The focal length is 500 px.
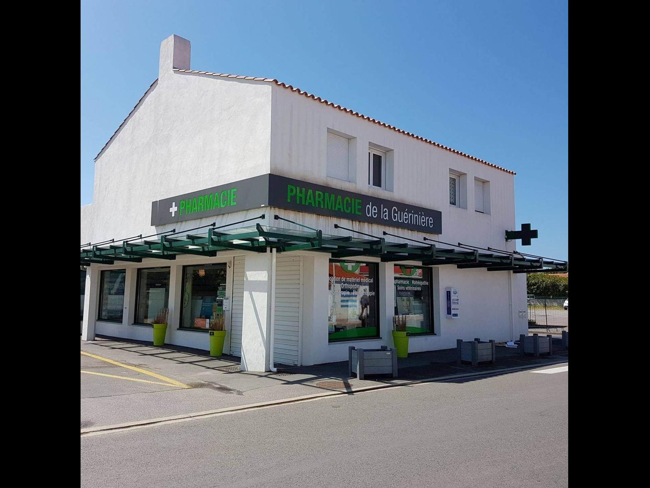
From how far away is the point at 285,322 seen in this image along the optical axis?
44.3ft

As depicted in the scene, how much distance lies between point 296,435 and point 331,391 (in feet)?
10.8

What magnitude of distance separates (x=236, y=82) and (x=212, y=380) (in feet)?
26.7

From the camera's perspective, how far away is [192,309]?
16.5m

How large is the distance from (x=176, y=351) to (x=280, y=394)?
7.05 m

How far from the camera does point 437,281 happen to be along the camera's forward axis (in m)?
17.4

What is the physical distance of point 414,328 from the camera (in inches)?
653

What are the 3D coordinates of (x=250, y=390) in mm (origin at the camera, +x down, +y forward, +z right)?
(2930, 9998, -1491)

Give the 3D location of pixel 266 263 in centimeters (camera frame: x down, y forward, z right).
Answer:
(49, 1229, -143)

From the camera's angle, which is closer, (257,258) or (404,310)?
(257,258)

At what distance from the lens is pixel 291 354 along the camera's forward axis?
43.5 ft

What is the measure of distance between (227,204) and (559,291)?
130 ft

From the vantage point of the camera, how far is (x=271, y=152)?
1258 centimetres

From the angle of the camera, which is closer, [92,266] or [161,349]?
[161,349]

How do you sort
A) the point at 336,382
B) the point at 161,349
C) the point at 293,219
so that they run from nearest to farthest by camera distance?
the point at 336,382 → the point at 293,219 → the point at 161,349

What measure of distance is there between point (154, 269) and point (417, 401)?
12403 mm

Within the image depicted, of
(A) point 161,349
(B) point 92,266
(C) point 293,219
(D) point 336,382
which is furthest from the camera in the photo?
(B) point 92,266

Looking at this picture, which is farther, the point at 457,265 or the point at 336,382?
the point at 457,265

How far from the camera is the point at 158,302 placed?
1801 cm

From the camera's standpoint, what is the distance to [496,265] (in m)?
18.7

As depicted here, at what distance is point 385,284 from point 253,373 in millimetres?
5286

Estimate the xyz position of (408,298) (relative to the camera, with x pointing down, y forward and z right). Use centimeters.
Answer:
(178, 1643, 273)

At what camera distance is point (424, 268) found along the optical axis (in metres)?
17.3
